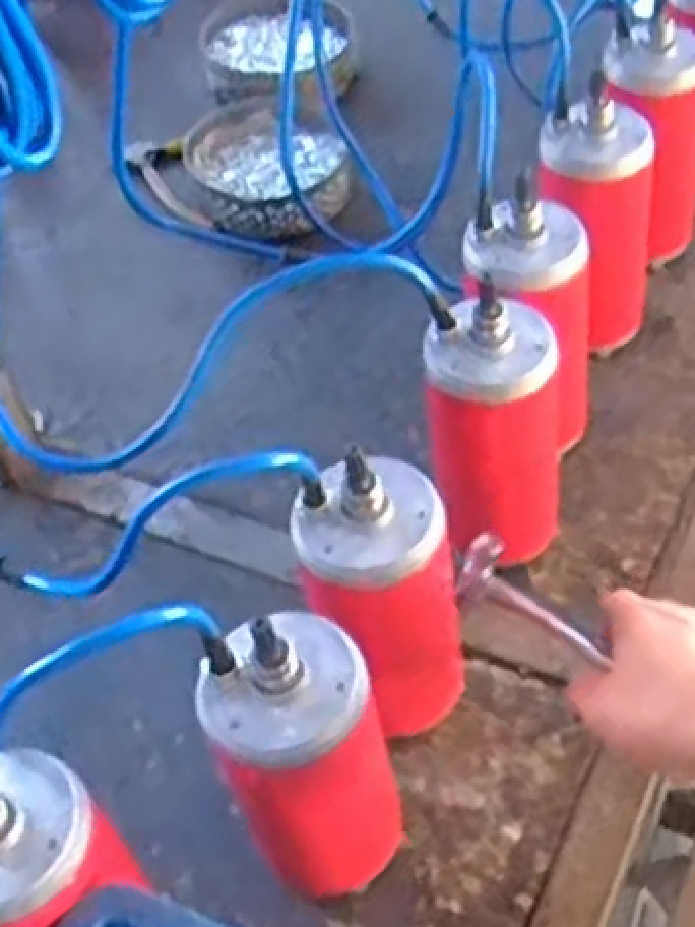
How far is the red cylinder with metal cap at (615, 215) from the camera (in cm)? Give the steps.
Opposite edges: (604, 84), (592, 350)
Physical size: about 18.5 cm
Apparent size = sqrt((604 - 592)^2 + (350 - 84)^2) = 266 px
Focal length: about 1230 px
Depth = focal length * physical size / apparent size = 1230 * 18.5 / 266 = 85.5 cm
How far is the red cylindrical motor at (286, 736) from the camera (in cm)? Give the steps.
Opposite edges: (259, 617), (339, 897)
Physical size: about 14.4 cm
Apparent size = sqrt((339 - 259)^2 + (897 - 617)^2) = 291 px
Depth = focal length * physical size / apparent size = 1230 * 14.4 / 291 = 60.9 cm
